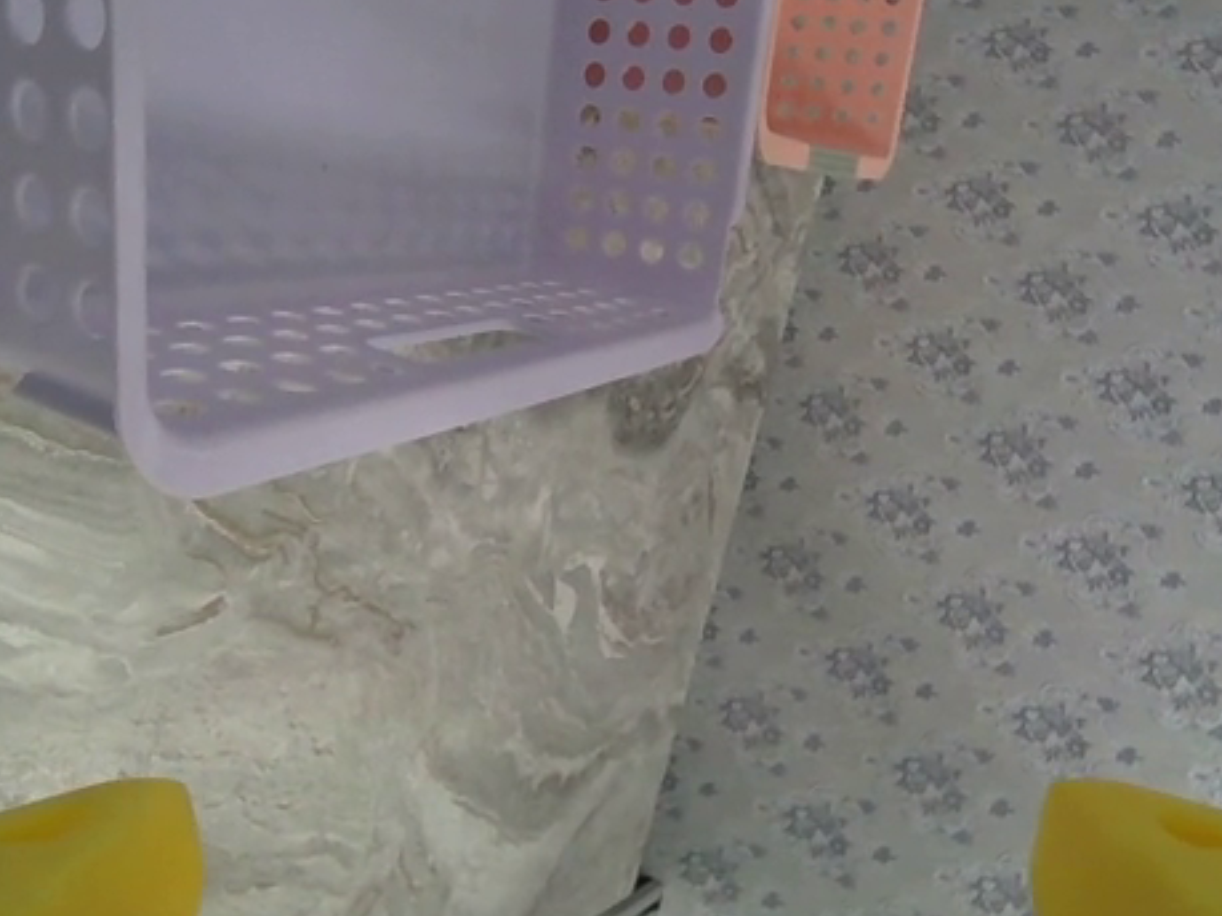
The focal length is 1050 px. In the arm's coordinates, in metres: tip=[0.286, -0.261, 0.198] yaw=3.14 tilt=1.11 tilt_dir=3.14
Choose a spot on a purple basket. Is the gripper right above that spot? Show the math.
Purple basket: pixel (315, 129)
Where the gripper would land: left of the image
Error right in the image ≈ 0.170 m
Error up in the image ≈ 0.025 m
Image right, in the arm's axes = (cos(yaw), sin(yaw)) = (cos(3.14), sin(3.14)) = (-1.000, 0.002)
Image up, in the arm's axes = (-sin(yaw), cos(yaw)) = (-0.002, -1.000)
Move = error right × image right + error up × image up = 0.170 × (-1.000, 0.002) + 0.025 × (-0.002, -1.000) = (-0.170, -0.025) m
Target = tip + move = (0.286, -0.261) + (-0.170, -0.025) = (0.116, -0.286) m
Length of the move = √((-0.170)² + (-0.025)²) = 0.172 m
Lined up (within 0.02 m)? 0.172 ≥ 0.02, so no
